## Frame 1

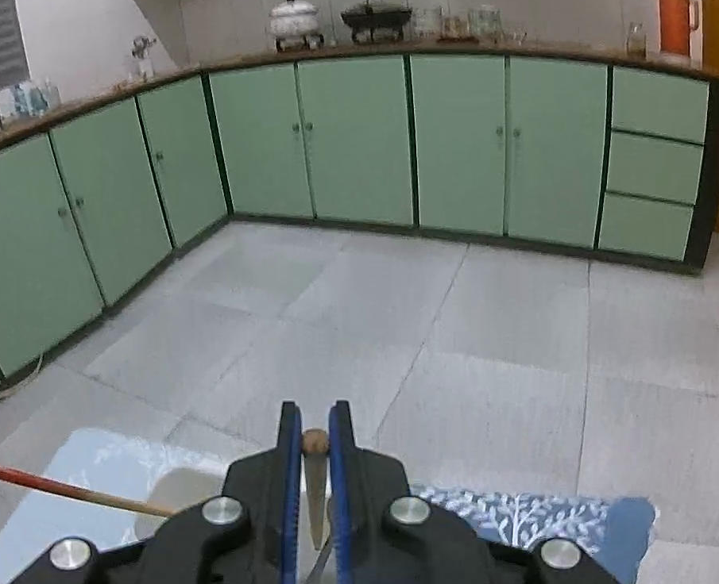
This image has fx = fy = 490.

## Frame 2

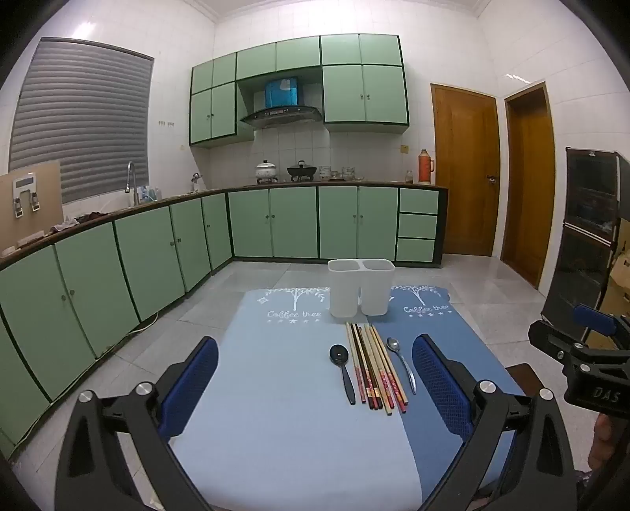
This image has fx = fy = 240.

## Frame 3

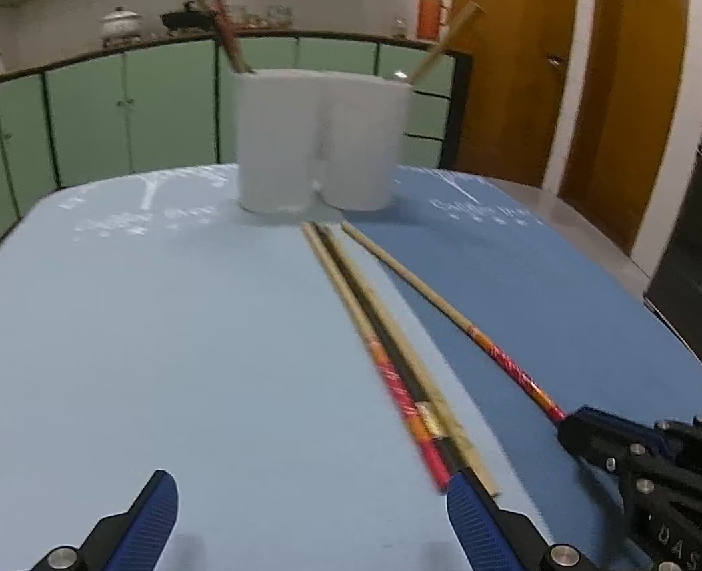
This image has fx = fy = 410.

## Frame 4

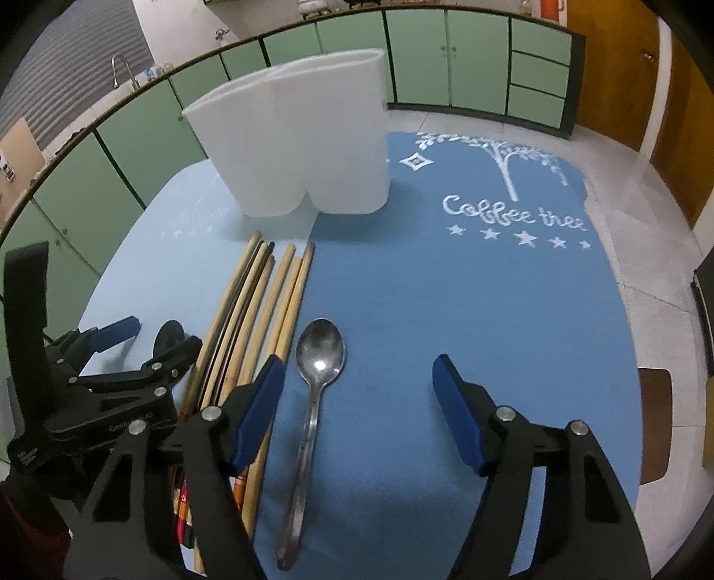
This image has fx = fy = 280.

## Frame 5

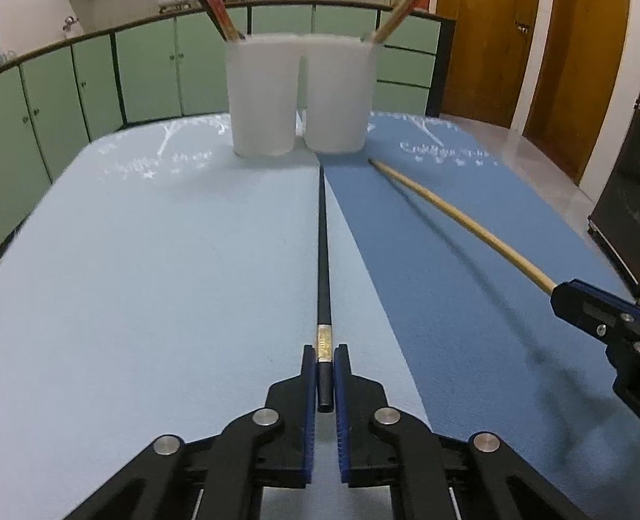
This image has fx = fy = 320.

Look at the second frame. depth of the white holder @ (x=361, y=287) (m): 0.55
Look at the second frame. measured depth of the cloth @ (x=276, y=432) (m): 0.28
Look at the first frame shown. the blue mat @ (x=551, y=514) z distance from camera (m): 0.38
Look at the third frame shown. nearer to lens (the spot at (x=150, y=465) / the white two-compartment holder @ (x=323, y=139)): spot at (x=150, y=465)
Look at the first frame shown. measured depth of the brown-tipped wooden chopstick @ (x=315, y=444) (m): 0.12
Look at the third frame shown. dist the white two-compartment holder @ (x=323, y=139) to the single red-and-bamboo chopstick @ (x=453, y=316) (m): 0.19
